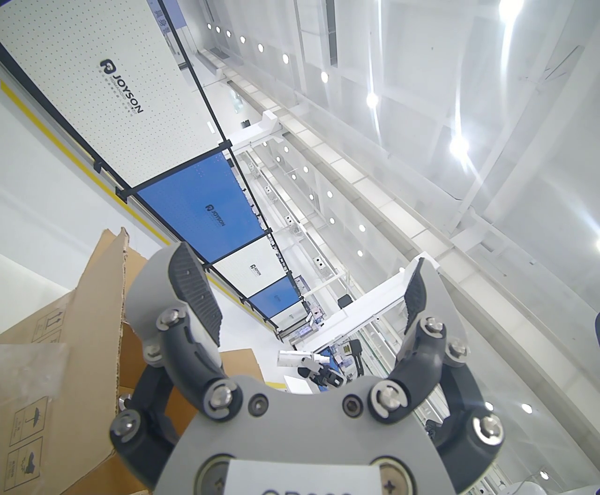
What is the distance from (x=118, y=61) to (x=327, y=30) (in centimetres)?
762.8

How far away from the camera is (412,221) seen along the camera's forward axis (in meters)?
7.13

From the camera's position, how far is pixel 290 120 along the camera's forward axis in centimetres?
991.6

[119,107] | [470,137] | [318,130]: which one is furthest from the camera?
[318,130]

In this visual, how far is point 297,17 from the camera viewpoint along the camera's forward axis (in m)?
7.21

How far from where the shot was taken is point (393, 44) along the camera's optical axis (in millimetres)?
5274

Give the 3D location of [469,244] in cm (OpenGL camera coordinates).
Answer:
(450.6, 9.7, -605.1)

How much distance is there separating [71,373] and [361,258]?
9790mm

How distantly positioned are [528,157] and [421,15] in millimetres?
3784

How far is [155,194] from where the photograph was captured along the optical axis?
2.28 m

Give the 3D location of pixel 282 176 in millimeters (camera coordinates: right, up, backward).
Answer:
(-1149, 3503, -10919)

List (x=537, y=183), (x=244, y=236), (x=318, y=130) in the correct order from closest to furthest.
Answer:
(x=244, y=236) → (x=537, y=183) → (x=318, y=130)

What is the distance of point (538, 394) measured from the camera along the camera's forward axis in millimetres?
5494

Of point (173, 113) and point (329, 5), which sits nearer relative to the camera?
point (173, 113)

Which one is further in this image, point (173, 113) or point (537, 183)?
point (537, 183)

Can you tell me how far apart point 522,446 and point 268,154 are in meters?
14.93

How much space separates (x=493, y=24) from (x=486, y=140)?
2.21 metres

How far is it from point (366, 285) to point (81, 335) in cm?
934.6

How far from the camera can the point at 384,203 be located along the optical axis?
757.2 centimetres

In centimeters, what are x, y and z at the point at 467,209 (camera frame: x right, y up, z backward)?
(434.7, 104.5, -591.8)

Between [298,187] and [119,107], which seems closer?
[119,107]

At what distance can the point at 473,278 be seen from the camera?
597.6 cm

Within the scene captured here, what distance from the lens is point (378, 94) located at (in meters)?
6.44
